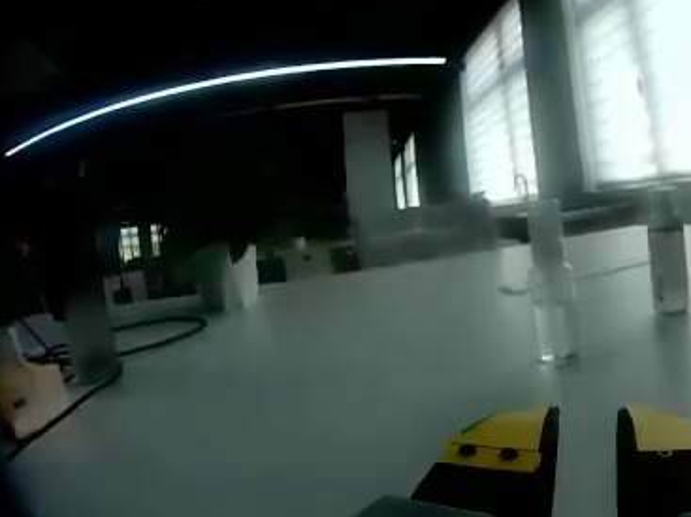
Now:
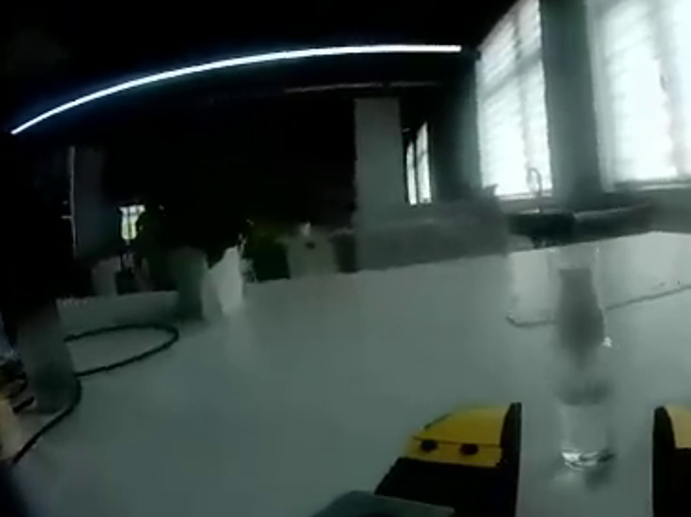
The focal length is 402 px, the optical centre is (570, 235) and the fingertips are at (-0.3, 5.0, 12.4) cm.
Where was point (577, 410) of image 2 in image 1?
[548, 315]
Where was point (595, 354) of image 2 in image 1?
[561, 270]
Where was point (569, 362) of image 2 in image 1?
[541, 276]
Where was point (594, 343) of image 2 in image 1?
[559, 261]
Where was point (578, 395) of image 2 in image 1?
[549, 304]
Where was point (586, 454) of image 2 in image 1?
[557, 354]
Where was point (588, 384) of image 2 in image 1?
[556, 294]
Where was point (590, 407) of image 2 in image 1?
[558, 310]
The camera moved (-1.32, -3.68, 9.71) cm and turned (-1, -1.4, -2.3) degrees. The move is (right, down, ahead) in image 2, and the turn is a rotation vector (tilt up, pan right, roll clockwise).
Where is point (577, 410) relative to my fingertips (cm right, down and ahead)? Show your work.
Same point in image 1: (548, 315)
Lens distortion: too large to triangulate
Depth ≈ 18.6 cm
Right of the camera ≈ 0.4 cm
Down from the camera ≈ 8.7 cm
From the fingertips = (right, down, depth) − fingertips = (0.4, 8.7, 18.6) − (-0.3, 5.0, 12.4) = (0.7, 3.7, 6.2) cm
Between the fingers? no
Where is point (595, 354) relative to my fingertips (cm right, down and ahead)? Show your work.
Same point in image 1: (561, 270)
Lens distortion: small
Corrected for the turn = (561, 270) rotated by (1, 1.4, 2.3) degrees = (570, 263)
Parallax in y = 263 − 354 = -91 px
Pixels from centre = 263 − 235 = 28 px
Depth = (focal length × move down − pixels from centre × move ahead) ÷ parallax = (402 × (-3.68) − 28 × 9.71) ÷ (-91) = (-1479.36 − 271.88) ÷ (-91) = -1751.24 ÷ (-91) = 19.2 cm
Right of the camera ≈ 1.3 cm
Down from the camera ≈ 5.9 cm
From the fingertips = (right, down, depth) − fingertips = (1.3, 5.9, 19.2) − (-0.3, 5.0, 12.4) = (1.6, 0.9, 6.8) cm
Between the fingers? no
